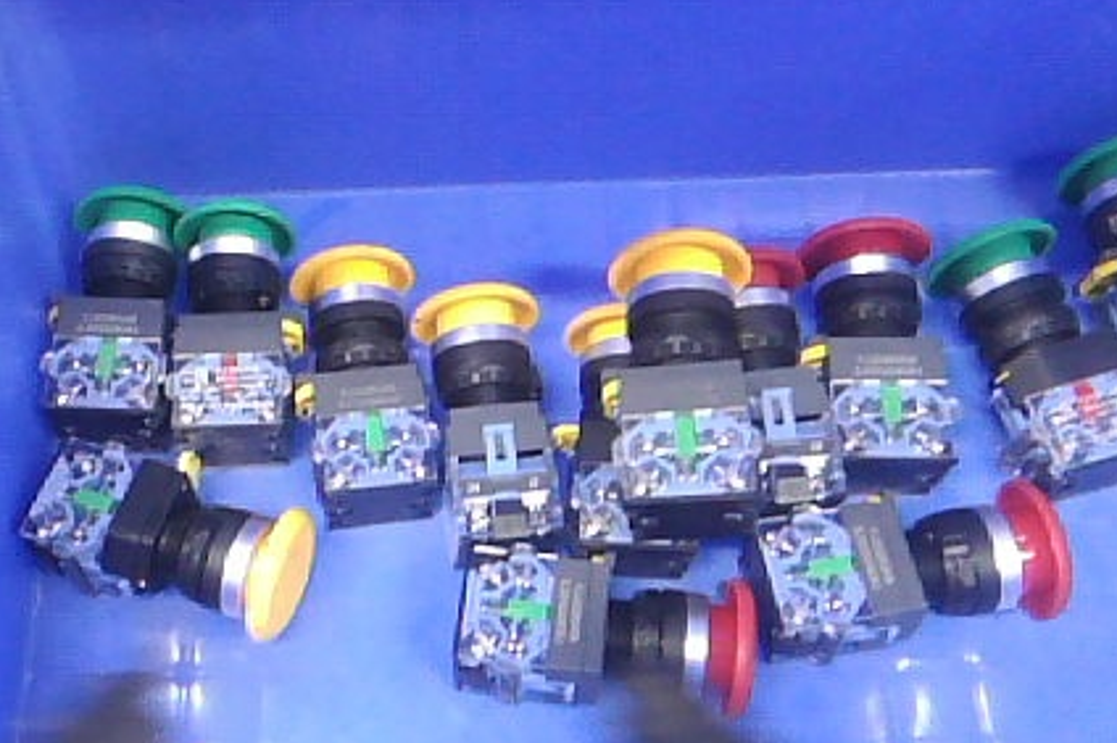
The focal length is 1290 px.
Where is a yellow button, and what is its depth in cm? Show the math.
Location: (283, 559)
Edges: (257, 638), (300, 510)
Size in pixels = √((300 - 257)² + (638 - 510)²) = 135 px
Actual size ≈ 3.6 cm
Distance from the camera = focal length × actual size / size in pixels = 1290 × 3.6 / 135 = 34.4 cm
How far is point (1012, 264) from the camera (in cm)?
37.8
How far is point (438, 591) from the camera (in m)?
0.37
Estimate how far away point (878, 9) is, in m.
0.37
